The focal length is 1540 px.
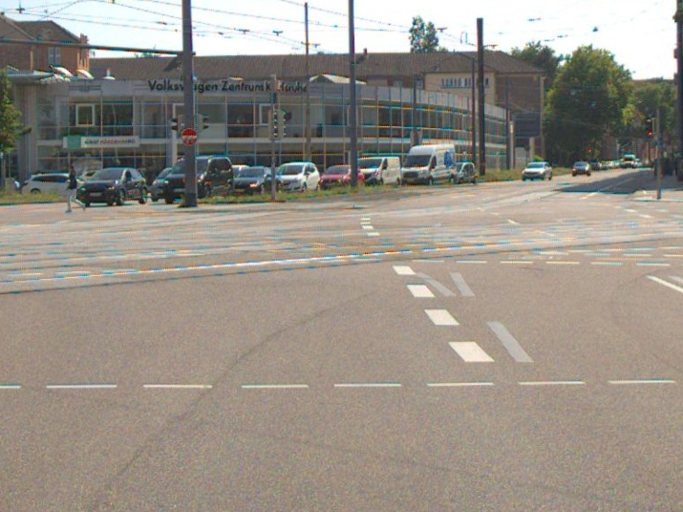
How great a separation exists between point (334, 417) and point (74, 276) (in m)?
11.8

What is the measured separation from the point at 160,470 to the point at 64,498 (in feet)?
2.54

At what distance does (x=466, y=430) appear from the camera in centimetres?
936

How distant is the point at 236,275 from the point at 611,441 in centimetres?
1256

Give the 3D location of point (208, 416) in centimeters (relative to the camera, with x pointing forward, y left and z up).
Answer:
(980, 84, -97)

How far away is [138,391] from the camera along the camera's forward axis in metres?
10.9

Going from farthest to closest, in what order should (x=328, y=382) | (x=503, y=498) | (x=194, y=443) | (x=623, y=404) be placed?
(x=328, y=382)
(x=623, y=404)
(x=194, y=443)
(x=503, y=498)

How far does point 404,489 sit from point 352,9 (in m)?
70.5

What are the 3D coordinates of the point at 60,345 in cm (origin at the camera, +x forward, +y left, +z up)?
(1362, 248, -75)

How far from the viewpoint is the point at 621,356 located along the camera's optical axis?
518 inches

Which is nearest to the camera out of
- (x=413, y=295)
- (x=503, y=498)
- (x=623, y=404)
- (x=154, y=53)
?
(x=503, y=498)

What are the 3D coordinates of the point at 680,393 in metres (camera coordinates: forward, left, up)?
(11.06, -2.41, -0.92)

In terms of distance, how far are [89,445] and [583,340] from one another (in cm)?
672

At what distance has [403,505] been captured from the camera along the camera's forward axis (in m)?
7.19

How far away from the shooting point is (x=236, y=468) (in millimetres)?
8072

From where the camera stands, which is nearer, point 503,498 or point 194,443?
point 503,498

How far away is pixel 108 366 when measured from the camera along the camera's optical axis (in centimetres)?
1232

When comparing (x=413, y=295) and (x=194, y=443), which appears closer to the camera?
(x=194, y=443)

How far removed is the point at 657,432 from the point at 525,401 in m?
1.44

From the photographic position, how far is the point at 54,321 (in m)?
15.7

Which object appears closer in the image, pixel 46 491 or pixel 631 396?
pixel 46 491

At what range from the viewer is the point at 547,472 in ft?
26.2

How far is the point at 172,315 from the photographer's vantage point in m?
16.3
